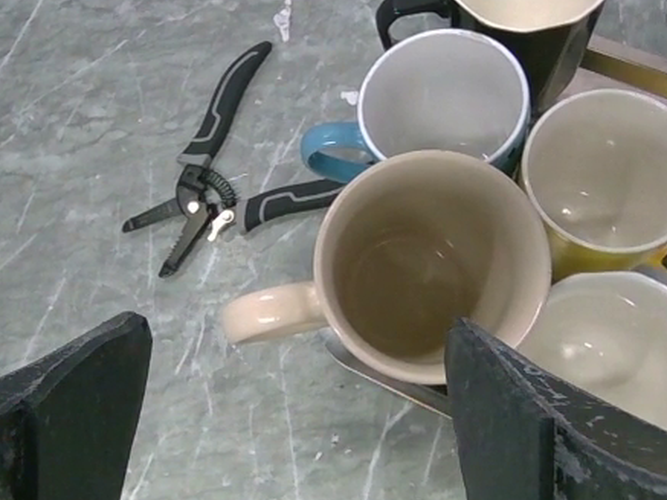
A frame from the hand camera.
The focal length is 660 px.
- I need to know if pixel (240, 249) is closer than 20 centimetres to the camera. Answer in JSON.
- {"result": false}
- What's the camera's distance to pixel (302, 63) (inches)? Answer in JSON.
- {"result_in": 17.9}
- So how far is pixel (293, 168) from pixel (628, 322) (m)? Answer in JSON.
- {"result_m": 0.223}
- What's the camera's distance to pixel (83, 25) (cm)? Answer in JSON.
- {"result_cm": 48.7}
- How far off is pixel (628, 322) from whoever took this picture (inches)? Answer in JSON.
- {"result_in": 12.4}
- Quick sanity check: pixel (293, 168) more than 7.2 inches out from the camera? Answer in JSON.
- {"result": true}
